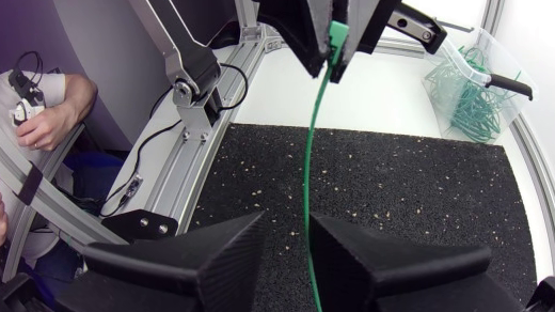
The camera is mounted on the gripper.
[request] distance from camera to point (104, 129), in centimetres? Tell me briefly.
[reply] Somewhere near 128.1cm.
[request] Checking: how far is point (415, 290) from point (104, 129), in centimetres? Tell me briefly.
[reply] roughly 171.2cm
[request] how far past point (290, 245) is point (407, 128), depth-wise
In centimetres, please. Answer in a sentence.
[reply] I'd say 11.8cm.
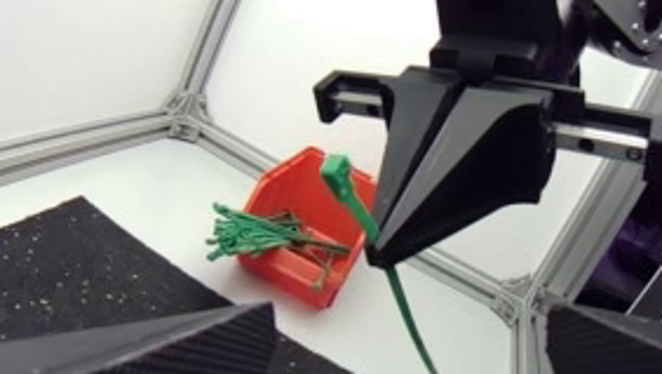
[request] distance from camera to point (111, 81), in centimetres? Tell me briefly.
[reply] Somewhere near 76.2cm.
[request] Checking: how far is point (165, 111) from point (188, 151), in centimetres? Tell me briefly.
[reply] roughly 8.7cm
[request] how far past point (38, 241) is point (165, 111), depth-wise
In centimetres, please. Answer in a sentence.
[reply] I'd say 40.8cm.
